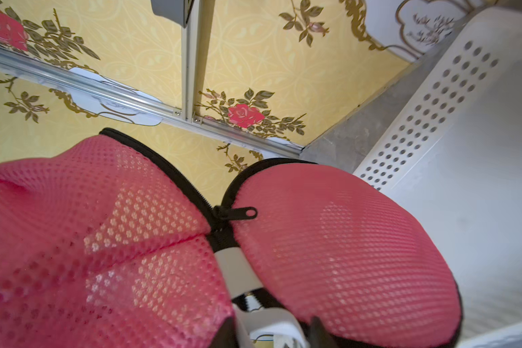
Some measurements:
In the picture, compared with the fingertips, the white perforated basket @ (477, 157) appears higher.
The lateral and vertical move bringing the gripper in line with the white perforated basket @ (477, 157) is 26.1 centimetres to the right and 0.4 centimetres up.
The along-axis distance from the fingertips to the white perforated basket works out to 21.7 centimetres.
